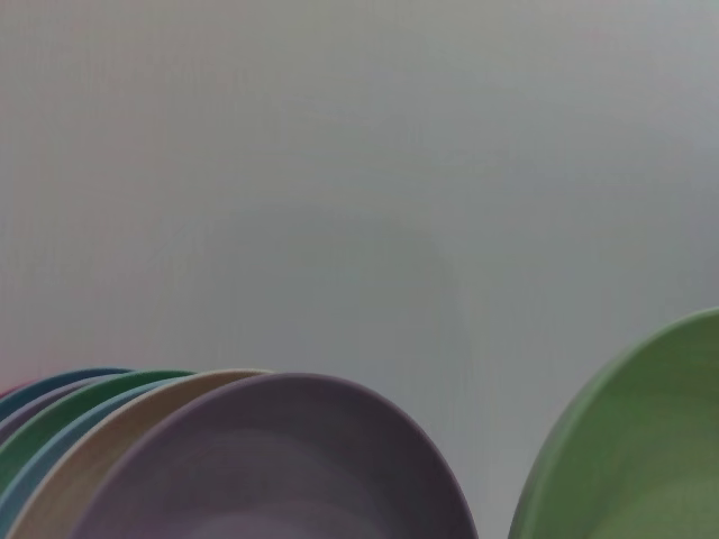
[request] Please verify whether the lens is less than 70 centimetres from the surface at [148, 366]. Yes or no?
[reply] Yes.
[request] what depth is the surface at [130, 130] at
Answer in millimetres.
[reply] 437 millimetres.
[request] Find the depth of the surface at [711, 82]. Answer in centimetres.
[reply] 61.2 centimetres.
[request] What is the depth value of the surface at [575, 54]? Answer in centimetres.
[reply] 56.3 centimetres.
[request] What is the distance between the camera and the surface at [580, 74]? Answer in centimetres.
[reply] 56.3 centimetres.
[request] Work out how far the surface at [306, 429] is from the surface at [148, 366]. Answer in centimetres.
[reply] 19.0 centimetres.
